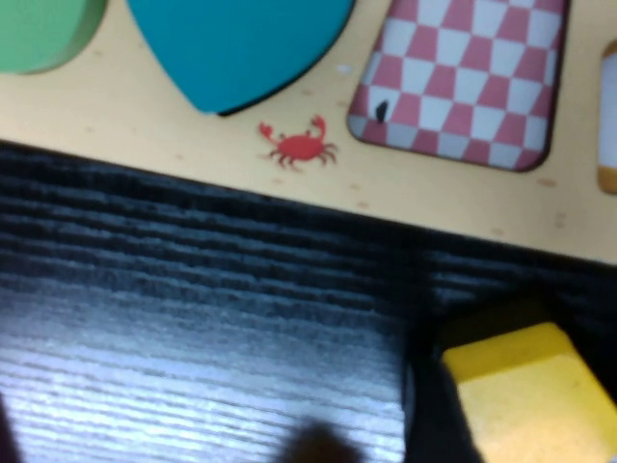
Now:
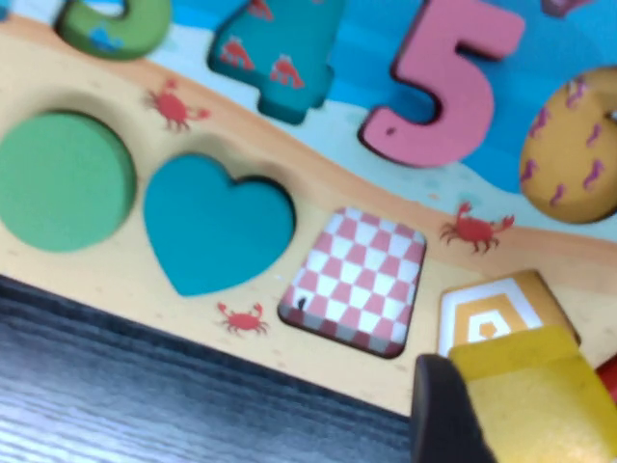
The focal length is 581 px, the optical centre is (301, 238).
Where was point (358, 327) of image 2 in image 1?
[470, 134]
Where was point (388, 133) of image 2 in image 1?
out of view
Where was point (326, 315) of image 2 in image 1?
[420, 124]
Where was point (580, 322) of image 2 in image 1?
out of view
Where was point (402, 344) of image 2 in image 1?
[543, 149]
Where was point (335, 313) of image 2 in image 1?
[434, 117]
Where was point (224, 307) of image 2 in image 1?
[269, 129]
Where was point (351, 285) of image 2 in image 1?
[454, 69]
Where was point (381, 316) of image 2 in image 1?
[505, 111]
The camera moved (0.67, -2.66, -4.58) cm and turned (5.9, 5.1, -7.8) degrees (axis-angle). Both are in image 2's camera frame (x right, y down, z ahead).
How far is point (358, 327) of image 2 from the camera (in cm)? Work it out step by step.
In image 1: (470, 134)
Lens distortion: small
Without the rotation = (470, 134) rotated by (-5.9, -5.1, 7.8) degrees = (422, 216)
Shift in y = 216 - 327 = -111 px
Pixels from centre = 216 - 238 = -22 px
Depth = (focal length * move down - pixels from centre * move ahead) / shift = (581 * (-2.66) - (-22) * (-4.58)) / (-111) = (-1545.46 - 100.76) / (-111) = -1646.22 / (-111) = 14.8 cm
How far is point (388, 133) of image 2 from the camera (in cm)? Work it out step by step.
In image 1: out of view, so can't triangulate
Depth by eye ≈ 13.0 cm
